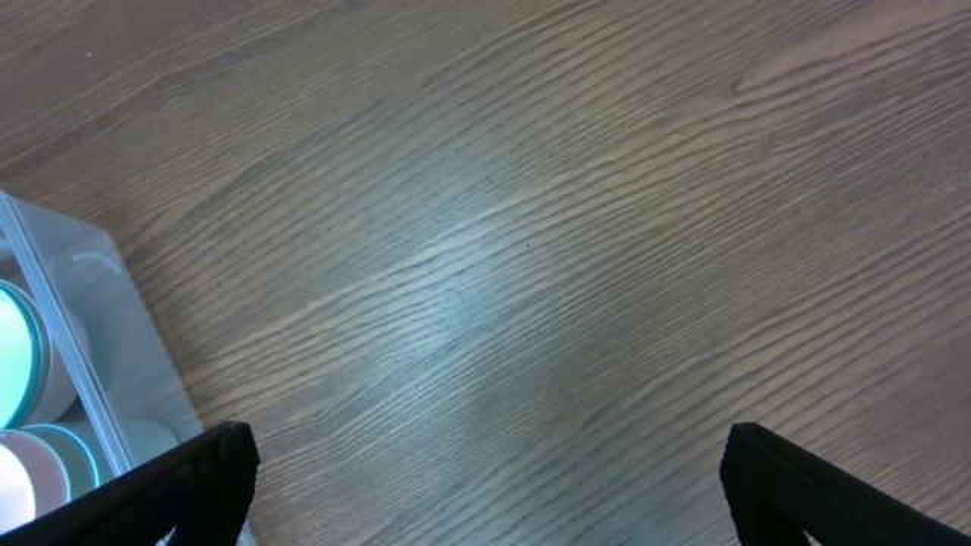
<question>my fingertips and the container located at (91, 304): how far apart (mm)? Number only.</question>
<answer>327</answer>
